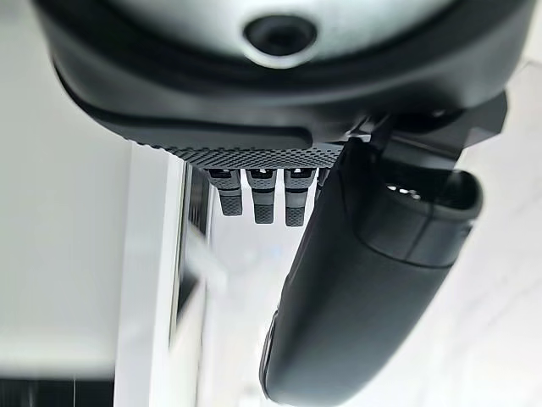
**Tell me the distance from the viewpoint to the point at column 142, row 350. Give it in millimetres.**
285 mm, roughly.

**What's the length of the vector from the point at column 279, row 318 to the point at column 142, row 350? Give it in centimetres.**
Approximately 27.8 cm.

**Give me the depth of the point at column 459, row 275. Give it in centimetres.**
About 80.4 cm from the camera.

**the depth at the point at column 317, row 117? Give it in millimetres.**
Close to 61 mm.

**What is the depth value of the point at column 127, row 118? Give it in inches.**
That's 2.4 in.

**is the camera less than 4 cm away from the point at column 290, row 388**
No.

